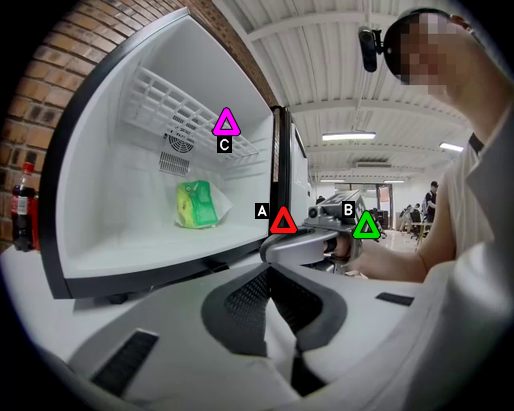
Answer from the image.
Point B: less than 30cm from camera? yep
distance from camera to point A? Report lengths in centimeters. ~33.0cm
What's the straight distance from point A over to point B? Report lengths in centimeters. ~20.1cm
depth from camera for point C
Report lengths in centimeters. ~35.5cm
